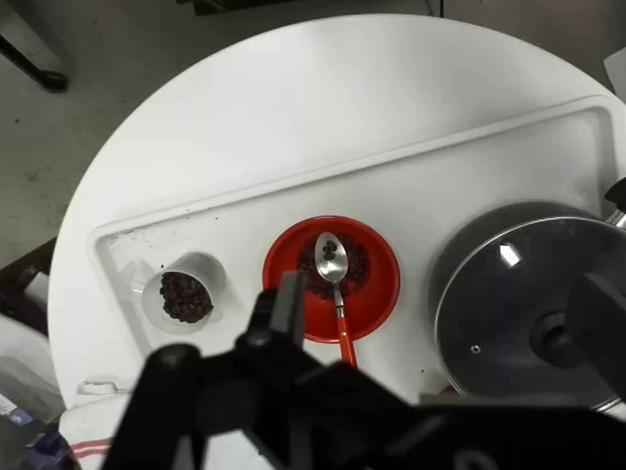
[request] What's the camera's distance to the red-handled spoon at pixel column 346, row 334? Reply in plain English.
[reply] 585mm or so.
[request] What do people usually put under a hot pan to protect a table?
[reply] A trivet
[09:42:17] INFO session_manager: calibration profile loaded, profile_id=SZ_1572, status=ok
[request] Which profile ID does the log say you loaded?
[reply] SZ_1572
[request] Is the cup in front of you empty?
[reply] No, it holds dark beans
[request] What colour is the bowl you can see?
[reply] Red
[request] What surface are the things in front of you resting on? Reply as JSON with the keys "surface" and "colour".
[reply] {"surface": "tray on a round table", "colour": "white"}
